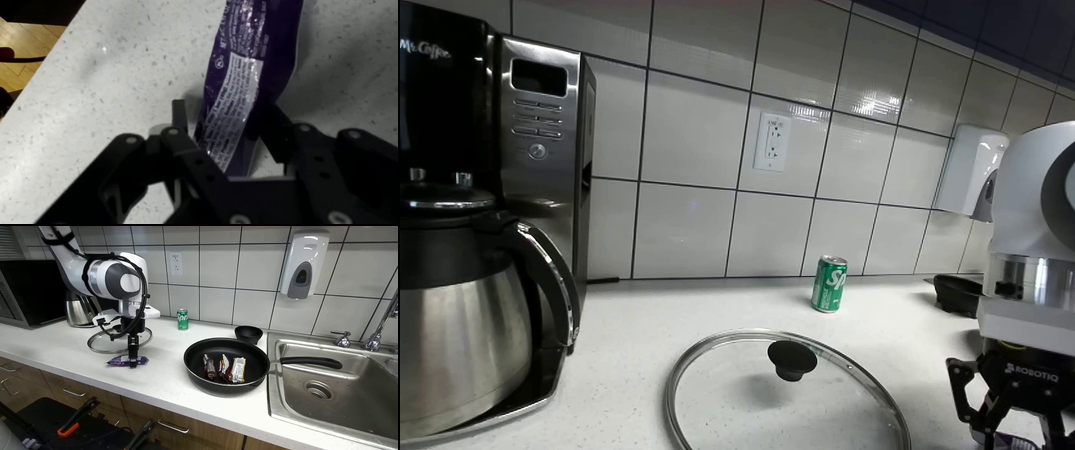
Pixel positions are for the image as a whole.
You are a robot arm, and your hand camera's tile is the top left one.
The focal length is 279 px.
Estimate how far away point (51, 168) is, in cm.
19.5
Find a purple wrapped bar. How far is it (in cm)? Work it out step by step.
Pixel: (266, 20)
Edges: (210, 55), (293, 72)
Apparent size = √((293 − 210)² + (72 − 55)²) = 85 px
Actual size ≈ 4.3 cm
Distance = focal length × actual size / apparent size = 279 × 4.3 / 85 = 14.1 cm
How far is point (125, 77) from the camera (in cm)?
17.7
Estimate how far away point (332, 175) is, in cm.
8.5
